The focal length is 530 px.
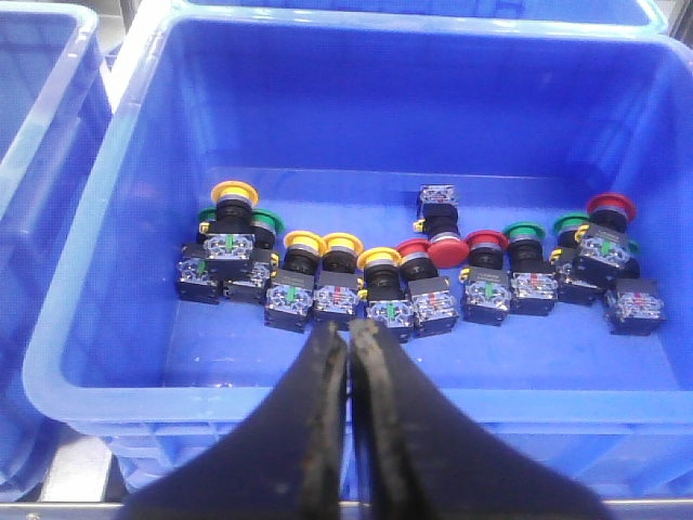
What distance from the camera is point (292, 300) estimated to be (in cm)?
41.1

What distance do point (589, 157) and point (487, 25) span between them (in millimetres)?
184

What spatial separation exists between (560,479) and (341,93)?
439 millimetres

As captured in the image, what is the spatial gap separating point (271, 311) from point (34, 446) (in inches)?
6.68

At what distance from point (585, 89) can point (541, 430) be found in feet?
1.099

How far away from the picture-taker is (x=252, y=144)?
0.512m

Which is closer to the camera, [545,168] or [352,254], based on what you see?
[352,254]

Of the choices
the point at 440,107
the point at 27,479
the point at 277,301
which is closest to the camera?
the point at 27,479

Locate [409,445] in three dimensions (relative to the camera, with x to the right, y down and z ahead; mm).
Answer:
(8, 26, 66)

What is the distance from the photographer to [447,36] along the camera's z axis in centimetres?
43.0

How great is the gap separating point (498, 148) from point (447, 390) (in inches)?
13.39

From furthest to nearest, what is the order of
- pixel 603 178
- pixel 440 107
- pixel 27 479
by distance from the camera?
pixel 603 178 > pixel 440 107 > pixel 27 479

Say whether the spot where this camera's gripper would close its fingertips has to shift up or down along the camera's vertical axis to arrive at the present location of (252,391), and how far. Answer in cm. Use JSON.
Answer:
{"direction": "down", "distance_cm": 3.3}

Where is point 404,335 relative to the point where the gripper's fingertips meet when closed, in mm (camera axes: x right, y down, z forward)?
(45, 43, 301)

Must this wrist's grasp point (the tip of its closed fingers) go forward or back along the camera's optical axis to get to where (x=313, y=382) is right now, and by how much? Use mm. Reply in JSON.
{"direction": "back", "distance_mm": 32}

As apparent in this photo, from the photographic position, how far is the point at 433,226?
478 millimetres

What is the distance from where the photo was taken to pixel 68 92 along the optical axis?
362 millimetres

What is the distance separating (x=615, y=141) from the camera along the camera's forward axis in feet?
1.671

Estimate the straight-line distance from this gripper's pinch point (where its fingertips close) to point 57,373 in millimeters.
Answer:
169

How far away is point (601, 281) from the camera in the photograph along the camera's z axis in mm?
436

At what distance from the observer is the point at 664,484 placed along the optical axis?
352mm

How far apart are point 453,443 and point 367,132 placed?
0.455 metres

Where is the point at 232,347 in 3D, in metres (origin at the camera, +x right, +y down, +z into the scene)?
(-0.089, 0.084, 0.413)

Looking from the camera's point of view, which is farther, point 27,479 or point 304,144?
point 304,144

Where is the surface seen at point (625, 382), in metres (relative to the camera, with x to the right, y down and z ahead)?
(0.217, 0.113, 0.420)

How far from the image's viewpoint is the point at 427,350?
427mm

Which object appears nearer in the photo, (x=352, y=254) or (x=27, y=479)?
(x=27, y=479)
